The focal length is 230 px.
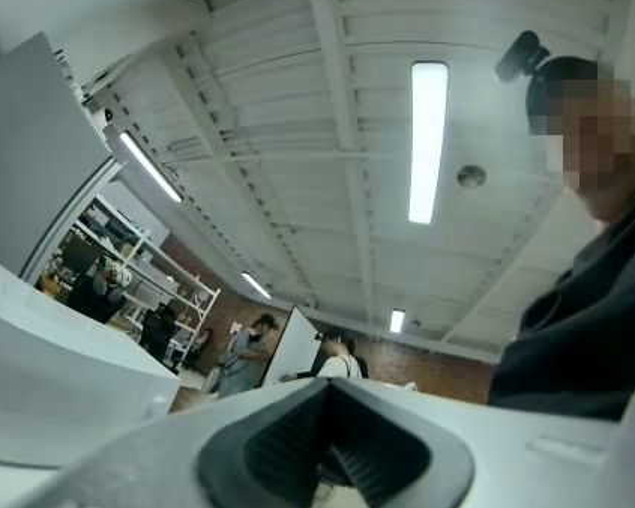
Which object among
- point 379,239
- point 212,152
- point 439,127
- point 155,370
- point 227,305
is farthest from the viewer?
point 227,305

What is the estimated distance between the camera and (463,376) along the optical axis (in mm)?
4006

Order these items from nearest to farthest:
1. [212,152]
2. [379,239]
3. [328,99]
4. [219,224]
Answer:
[328,99] < [212,152] < [379,239] < [219,224]

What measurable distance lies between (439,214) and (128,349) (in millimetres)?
2496

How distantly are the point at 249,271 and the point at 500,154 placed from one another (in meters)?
4.71

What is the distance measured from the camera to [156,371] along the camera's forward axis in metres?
0.40

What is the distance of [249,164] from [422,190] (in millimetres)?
1919

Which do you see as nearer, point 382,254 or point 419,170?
point 419,170

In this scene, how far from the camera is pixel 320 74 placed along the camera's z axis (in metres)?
1.45

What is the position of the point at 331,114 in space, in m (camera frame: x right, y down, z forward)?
(0.110, -1.146, 1.717)

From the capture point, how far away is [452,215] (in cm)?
208.7

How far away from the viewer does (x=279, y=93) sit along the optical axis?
1.69m

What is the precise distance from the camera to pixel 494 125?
1258 millimetres

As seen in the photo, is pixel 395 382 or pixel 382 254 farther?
pixel 395 382

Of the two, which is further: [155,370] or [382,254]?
[382,254]

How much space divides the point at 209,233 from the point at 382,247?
3.10 metres

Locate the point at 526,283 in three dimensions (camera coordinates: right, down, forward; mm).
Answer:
(2688, 342, 2293)

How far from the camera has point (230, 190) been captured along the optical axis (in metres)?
2.98

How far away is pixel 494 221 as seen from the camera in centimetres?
190.9

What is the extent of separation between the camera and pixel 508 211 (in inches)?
68.94

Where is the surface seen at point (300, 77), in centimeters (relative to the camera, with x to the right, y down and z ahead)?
(-12.6, -136.5, 151.5)

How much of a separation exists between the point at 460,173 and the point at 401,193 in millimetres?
814

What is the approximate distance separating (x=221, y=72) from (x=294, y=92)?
2.342ft
